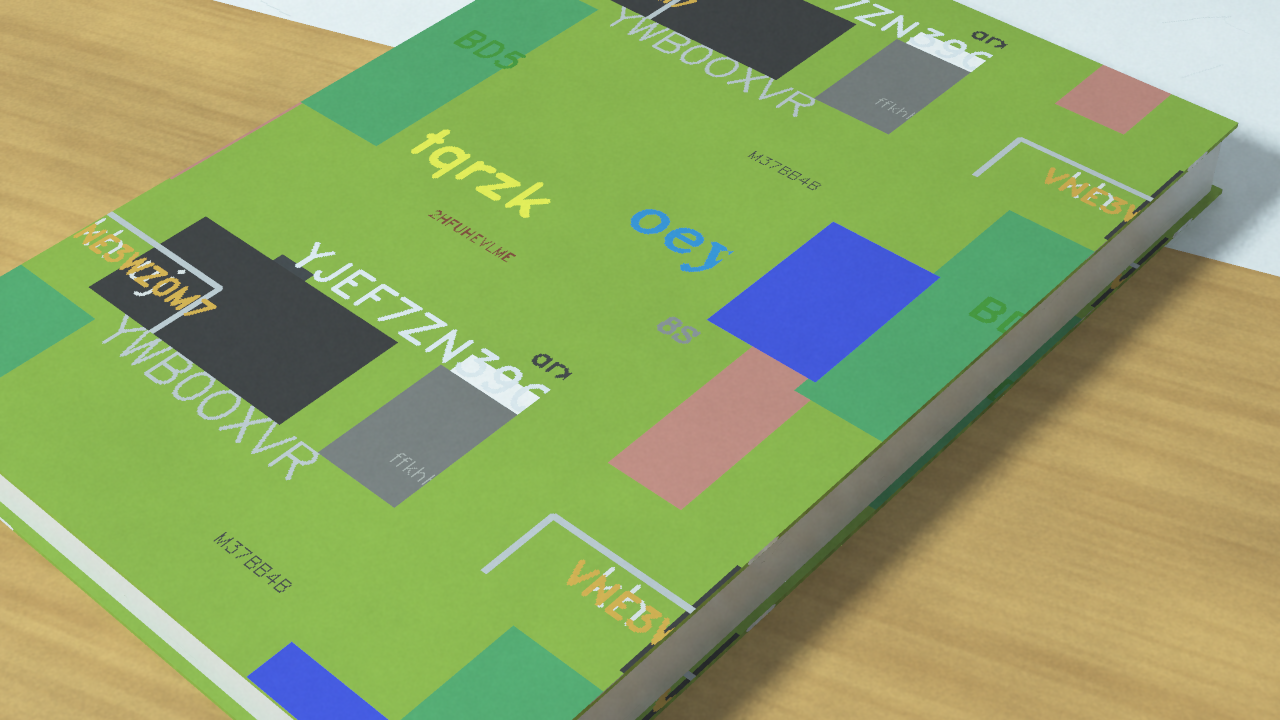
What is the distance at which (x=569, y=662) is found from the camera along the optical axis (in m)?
0.264

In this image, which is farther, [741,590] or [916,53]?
[916,53]

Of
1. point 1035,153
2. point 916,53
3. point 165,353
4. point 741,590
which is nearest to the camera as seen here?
point 741,590

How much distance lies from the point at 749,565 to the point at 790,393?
34mm

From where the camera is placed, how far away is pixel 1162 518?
0.303 m

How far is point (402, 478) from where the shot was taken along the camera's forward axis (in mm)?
290

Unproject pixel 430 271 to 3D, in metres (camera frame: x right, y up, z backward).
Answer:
(-0.036, 0.015, -0.326)

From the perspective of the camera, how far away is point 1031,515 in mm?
304

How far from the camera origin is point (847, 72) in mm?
366

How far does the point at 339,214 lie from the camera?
1.108 ft

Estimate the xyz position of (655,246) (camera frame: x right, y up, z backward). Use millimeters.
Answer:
(3, 20, -329)

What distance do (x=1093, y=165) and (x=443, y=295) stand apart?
120 mm

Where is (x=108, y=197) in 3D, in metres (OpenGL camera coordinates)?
(-0.104, 0.032, -0.370)

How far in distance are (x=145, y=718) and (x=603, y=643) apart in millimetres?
70

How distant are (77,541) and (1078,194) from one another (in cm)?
18.0

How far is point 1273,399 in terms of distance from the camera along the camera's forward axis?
322 mm

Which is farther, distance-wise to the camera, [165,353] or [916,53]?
[916,53]

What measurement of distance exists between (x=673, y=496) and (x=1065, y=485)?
0.068 metres

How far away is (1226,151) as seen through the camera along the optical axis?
0.373 m

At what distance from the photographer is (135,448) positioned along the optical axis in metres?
0.296

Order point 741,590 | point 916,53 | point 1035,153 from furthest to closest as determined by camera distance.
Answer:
1. point 916,53
2. point 1035,153
3. point 741,590

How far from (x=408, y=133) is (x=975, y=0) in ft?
0.447
